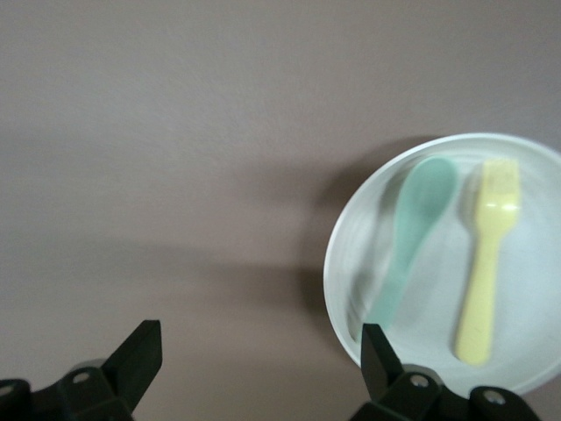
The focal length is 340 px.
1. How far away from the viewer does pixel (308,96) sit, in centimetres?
24.2 centimetres
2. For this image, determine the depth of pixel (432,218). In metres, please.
0.245 metres
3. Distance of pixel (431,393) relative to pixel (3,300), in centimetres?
32.2 centimetres
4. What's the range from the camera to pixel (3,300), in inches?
10.8 inches
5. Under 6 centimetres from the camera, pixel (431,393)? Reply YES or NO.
NO
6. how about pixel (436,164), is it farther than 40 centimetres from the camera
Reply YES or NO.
NO
